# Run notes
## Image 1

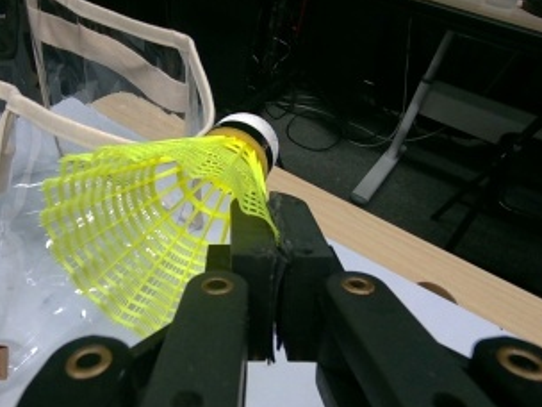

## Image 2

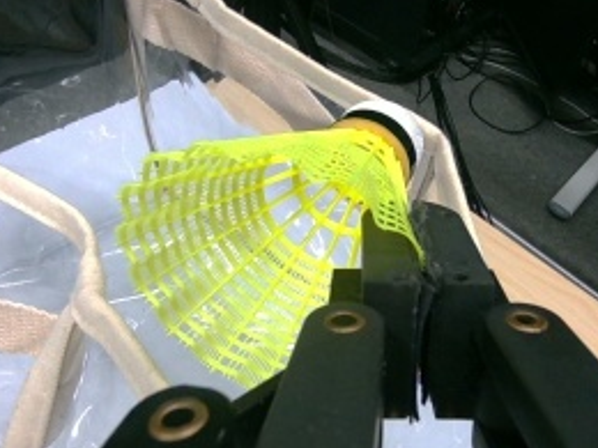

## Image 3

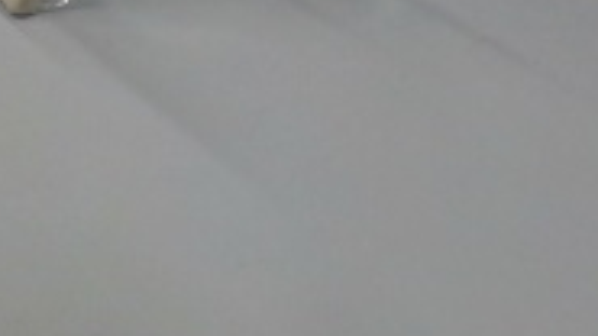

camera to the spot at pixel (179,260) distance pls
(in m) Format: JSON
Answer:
{"estimate_m": 0.23}
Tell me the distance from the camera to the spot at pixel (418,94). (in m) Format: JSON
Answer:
{"estimate_m": 0.32}
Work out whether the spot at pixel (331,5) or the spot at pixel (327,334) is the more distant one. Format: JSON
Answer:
{"estimate": "spot at pixel (331,5)"}
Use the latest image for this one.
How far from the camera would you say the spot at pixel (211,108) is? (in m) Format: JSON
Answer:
{"estimate_m": 0.29}
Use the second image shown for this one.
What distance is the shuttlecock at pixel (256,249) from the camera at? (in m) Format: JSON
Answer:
{"estimate_m": 0.17}
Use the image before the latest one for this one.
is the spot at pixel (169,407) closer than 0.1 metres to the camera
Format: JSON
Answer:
{"estimate": true}
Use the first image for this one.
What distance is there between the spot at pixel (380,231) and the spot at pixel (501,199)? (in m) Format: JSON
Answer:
{"estimate_m": 0.67}
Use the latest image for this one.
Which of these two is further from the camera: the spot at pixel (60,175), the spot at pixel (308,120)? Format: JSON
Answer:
{"estimate": "spot at pixel (308,120)"}
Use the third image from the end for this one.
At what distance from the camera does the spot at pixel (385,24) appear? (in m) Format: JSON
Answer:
{"estimate_m": 1.59}
